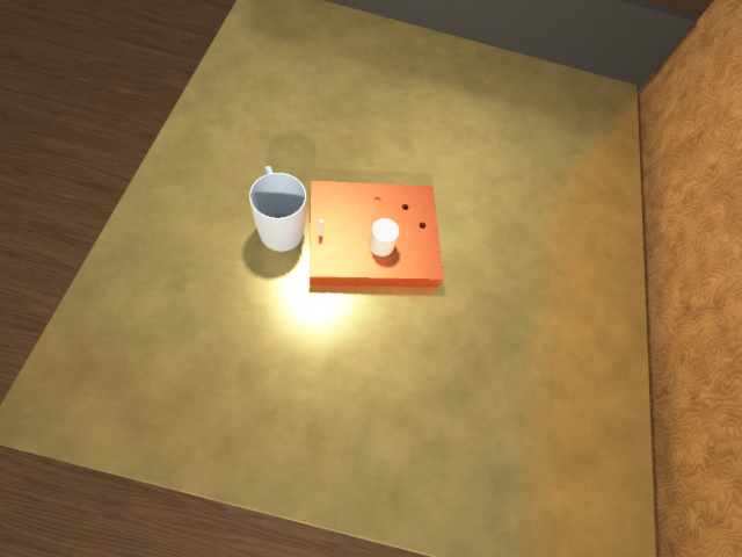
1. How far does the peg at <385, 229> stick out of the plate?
4.6 cm
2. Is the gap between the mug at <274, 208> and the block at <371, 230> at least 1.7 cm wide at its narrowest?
no
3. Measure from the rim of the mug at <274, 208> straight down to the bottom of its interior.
10.4 cm
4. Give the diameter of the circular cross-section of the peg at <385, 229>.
4.1 cm
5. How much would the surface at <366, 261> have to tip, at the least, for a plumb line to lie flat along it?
90°
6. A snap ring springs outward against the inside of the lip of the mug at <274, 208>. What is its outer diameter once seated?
7.8 cm
